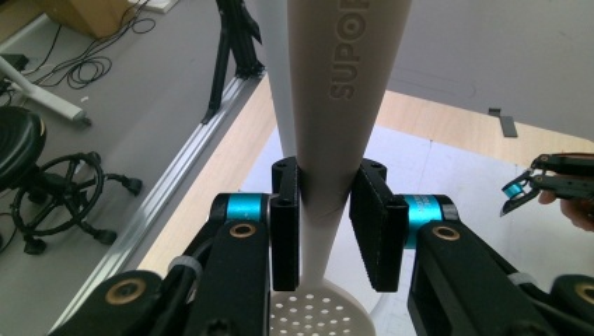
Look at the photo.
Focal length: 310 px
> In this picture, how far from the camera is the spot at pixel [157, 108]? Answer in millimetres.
Estimated at 1460 millimetres.
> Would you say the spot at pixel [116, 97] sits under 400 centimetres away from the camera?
Yes
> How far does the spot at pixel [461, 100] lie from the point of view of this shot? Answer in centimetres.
It's 138.8 centimetres away.
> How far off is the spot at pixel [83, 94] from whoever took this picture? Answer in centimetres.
About 153.9 centimetres from the camera.
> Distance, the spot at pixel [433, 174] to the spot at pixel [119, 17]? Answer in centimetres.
My estimate is 199.9 centimetres.
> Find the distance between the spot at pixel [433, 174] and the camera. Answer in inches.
I'd estimate 18.3 inches.
